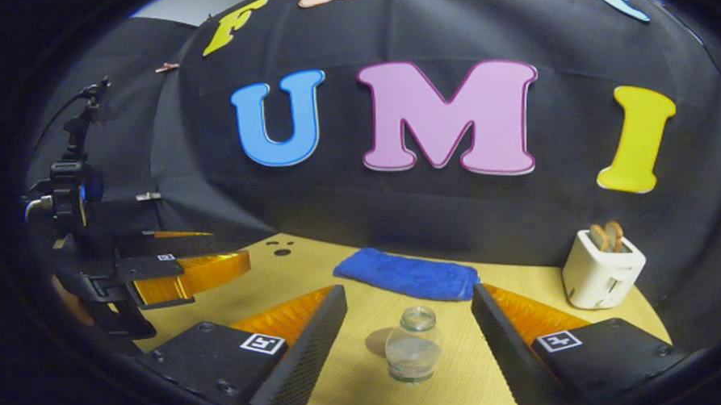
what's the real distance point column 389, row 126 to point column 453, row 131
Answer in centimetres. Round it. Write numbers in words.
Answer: Fourteen centimetres
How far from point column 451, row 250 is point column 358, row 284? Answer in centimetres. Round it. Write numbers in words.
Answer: Twenty-seven centimetres
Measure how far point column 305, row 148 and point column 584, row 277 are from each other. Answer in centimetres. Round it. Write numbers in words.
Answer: Seventy-five centimetres
